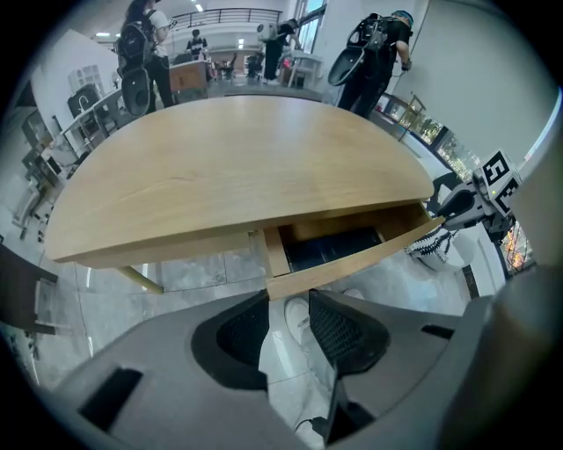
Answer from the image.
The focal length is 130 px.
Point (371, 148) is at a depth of 8 inches.
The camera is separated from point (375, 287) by 20 inches.
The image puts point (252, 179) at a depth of 4 inches.
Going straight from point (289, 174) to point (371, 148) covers 8 inches.
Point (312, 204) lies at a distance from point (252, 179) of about 2 inches.
